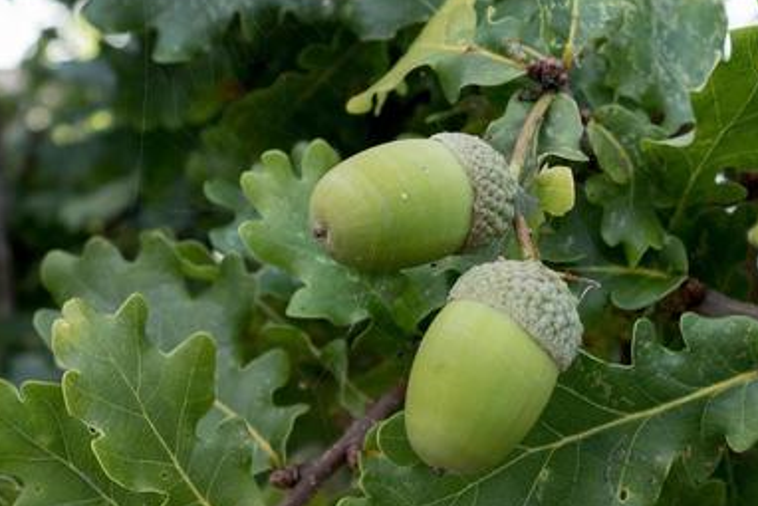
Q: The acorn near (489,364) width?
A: 0.018 metres
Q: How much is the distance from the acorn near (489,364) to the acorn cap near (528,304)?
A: 0.010 metres
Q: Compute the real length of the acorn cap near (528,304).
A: 0.017 metres
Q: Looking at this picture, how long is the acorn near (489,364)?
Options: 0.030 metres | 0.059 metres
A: 0.030 metres
